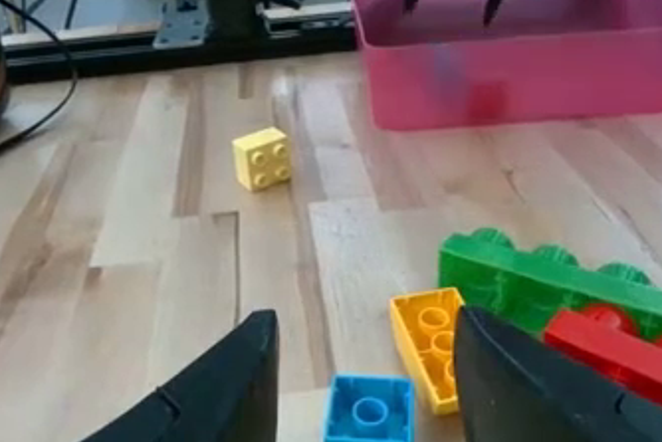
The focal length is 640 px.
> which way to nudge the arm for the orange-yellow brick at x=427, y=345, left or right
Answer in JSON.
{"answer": "right"}
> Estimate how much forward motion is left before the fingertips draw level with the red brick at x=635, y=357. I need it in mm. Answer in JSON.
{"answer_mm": 112}
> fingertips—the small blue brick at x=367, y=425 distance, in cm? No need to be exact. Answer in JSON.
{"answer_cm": 13}
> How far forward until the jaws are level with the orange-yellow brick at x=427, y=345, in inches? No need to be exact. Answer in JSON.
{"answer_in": 5}
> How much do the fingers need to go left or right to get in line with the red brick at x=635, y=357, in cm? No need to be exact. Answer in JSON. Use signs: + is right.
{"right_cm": 11}
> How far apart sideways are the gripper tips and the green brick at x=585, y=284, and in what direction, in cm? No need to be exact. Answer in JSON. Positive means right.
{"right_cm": 11}
